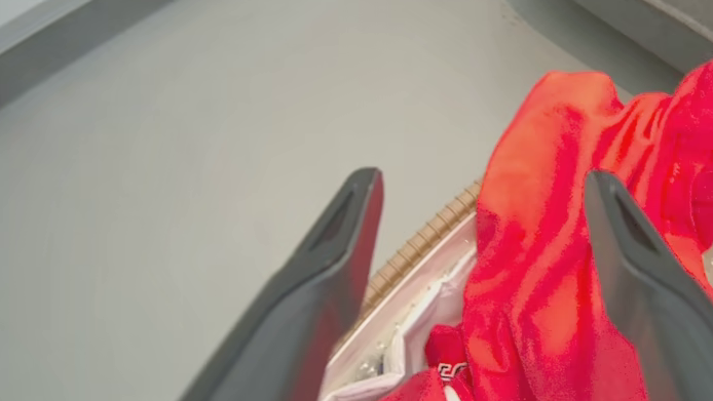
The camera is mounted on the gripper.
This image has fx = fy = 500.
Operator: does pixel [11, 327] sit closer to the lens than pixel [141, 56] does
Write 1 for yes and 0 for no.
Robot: 1
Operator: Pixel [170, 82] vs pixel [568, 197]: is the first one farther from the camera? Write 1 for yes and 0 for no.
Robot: 1
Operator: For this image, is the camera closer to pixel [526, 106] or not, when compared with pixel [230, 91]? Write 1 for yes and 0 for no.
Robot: 1
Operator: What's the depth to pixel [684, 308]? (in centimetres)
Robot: 6.6 centimetres
